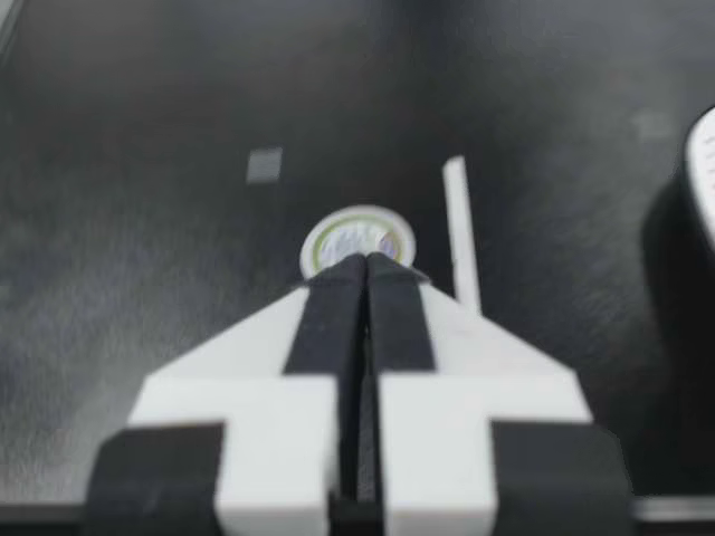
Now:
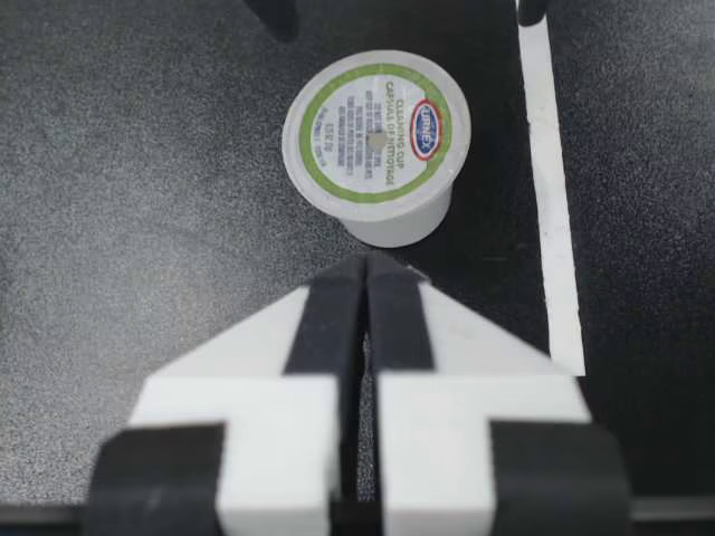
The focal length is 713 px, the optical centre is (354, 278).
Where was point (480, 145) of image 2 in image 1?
[425, 262]
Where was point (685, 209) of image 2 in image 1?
[553, 301]
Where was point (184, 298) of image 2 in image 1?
hidden
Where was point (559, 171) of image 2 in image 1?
[474, 277]
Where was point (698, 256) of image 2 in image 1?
[561, 328]
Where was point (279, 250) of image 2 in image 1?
hidden
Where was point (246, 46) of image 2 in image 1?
[275, 199]
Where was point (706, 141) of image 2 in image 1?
[566, 262]
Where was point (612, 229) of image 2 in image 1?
[507, 312]
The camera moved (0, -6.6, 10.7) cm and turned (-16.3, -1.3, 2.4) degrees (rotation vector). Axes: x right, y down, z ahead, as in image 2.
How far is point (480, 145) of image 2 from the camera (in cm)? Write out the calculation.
Same point in image 1: (425, 262)
Lens distortion: small
Without the rotation = (425, 262) rotated by (16.3, 1.3, -2.4) degrees = (440, 48)
Shift in y = 48 - 145 = -97 px
Pixels from centre = 48 - 278 = -230 px
Depth = (focal length × move down - pixels from centre × move ahead) / shift = (713 × (-6.6) - (-230) × 10.7) / (-97) = (-4705.8 - (-2461)) / (-97) = -2244.8 / (-97) = 23.1 cm
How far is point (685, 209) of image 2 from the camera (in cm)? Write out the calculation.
Same point in image 1: (553, 301)
Lens distortion: small
Without the rotation = (553, 301) rotated by (16.3, 1.3, -2.4) degrees = (574, 84)
Shift in y = 84 - 209 = -125 px
Pixels from centre = 84 - 278 = -194 px
Depth = (focal length × move down - pixels from centre × move ahead) / shift = (713 × (-6.6) - (-194) × 10.7) / (-125) = (-4705.8 - (-2075.8)) / (-125) = -2630 / (-125) = 21.0 cm
